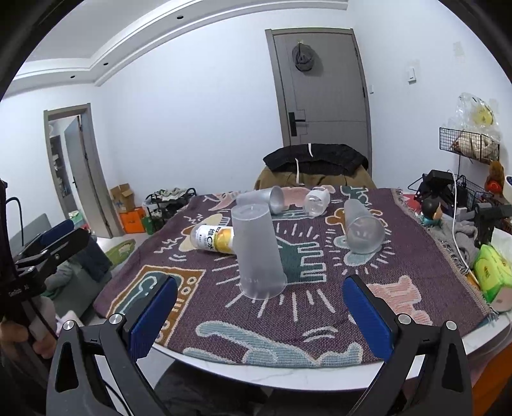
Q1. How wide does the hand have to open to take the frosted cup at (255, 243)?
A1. 66 millimetres

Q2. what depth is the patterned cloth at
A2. 251 millimetres

